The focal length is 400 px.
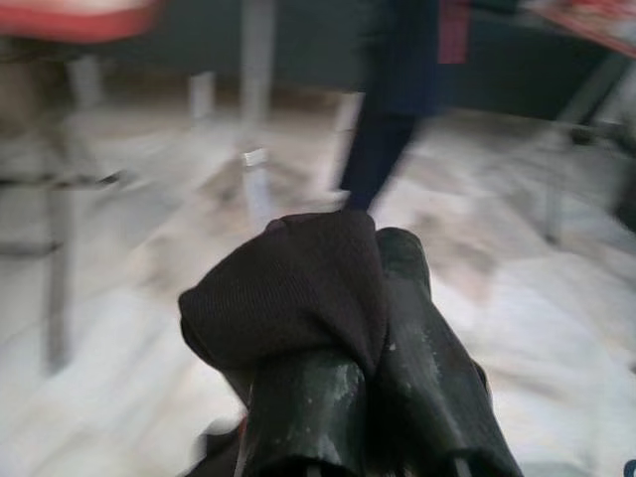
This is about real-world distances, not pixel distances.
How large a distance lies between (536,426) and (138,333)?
92.1 cm

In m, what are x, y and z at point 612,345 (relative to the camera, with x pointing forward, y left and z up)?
(1.106, -0.822, -0.296)

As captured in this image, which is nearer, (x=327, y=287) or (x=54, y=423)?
(x=327, y=287)

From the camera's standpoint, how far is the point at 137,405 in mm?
820

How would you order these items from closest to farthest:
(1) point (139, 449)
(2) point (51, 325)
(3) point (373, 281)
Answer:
(3) point (373, 281)
(1) point (139, 449)
(2) point (51, 325)

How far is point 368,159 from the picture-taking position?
972mm

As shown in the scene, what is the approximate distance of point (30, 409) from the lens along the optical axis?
79.6cm

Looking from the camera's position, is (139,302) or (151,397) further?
(139,302)

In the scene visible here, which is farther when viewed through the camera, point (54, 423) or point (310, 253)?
point (54, 423)

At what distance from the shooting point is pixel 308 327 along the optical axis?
0.196 feet

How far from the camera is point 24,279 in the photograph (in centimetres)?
96.4

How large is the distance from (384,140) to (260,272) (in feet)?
2.941

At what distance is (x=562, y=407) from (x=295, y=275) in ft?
3.685

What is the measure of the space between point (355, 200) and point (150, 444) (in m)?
0.719

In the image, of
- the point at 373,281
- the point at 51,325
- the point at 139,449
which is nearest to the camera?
the point at 373,281

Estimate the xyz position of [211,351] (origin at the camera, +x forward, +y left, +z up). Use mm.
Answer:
(62, 16, -17)

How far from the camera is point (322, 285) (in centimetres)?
6.4

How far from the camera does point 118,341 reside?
900mm

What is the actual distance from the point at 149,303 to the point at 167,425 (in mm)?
296

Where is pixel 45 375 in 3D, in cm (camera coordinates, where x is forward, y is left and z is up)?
(83.6, 56.3, -28.4)

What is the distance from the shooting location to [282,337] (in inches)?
2.35

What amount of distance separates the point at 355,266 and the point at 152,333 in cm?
96.4

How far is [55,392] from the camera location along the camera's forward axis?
2.686 ft
